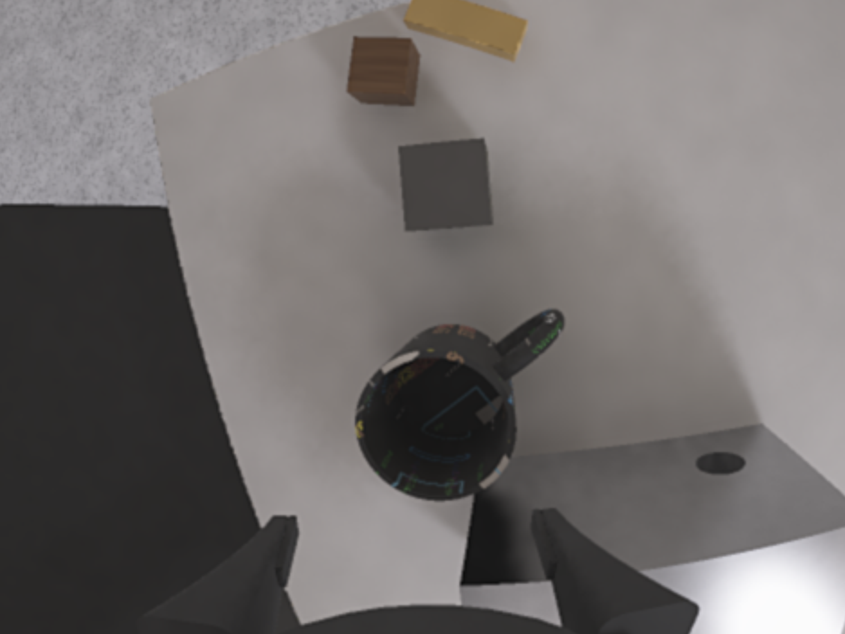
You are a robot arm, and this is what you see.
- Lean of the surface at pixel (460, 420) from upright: 90 degrees
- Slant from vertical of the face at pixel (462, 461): 2 degrees
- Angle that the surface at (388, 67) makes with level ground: 0 degrees
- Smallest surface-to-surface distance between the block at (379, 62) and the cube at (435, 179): 2.9 centimeters
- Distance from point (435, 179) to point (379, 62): 7.1 centimeters
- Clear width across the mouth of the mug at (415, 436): 6.7 centimeters
